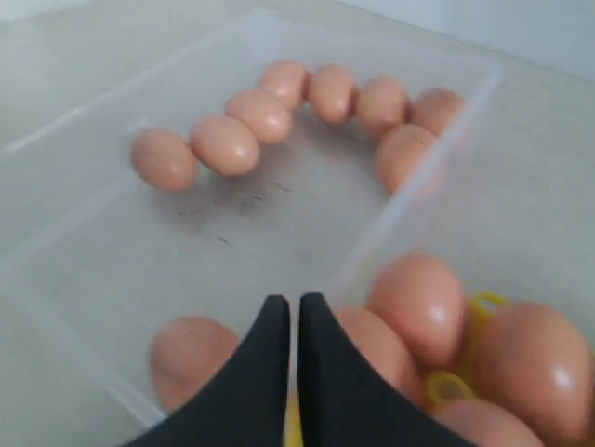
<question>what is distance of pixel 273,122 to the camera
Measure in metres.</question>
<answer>roughly 0.353 metres</answer>
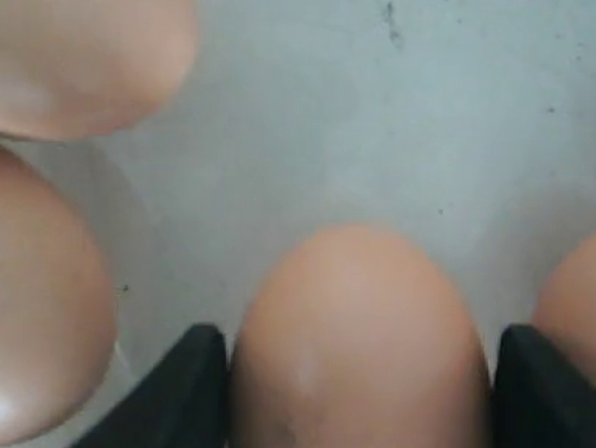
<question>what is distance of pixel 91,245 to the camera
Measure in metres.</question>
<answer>roughly 0.116 metres</answer>
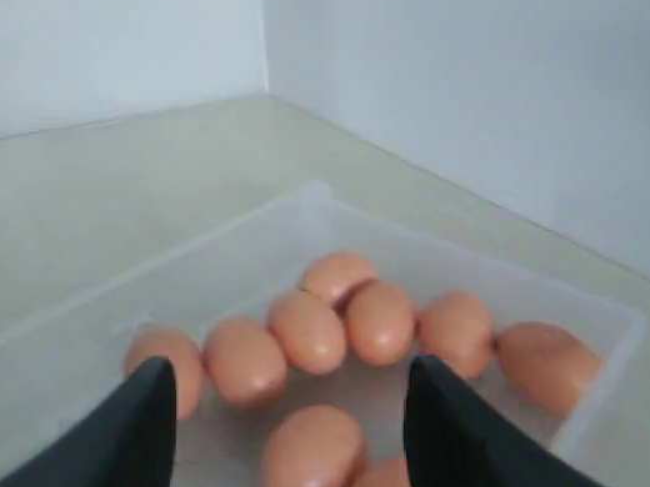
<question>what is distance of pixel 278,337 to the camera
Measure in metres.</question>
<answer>roughly 0.354 metres</answer>
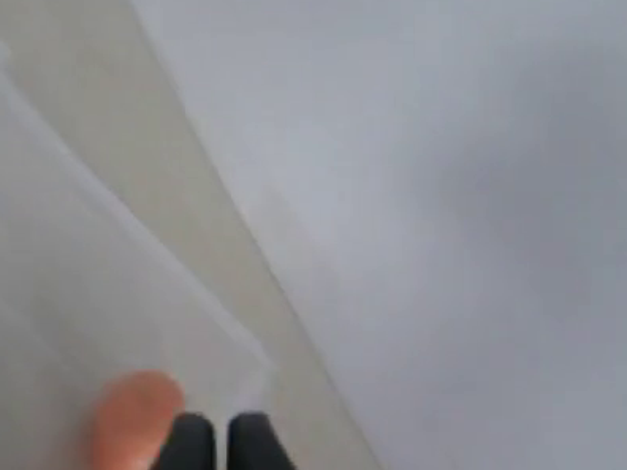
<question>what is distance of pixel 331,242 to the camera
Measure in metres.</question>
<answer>roughly 0.511 metres</answer>
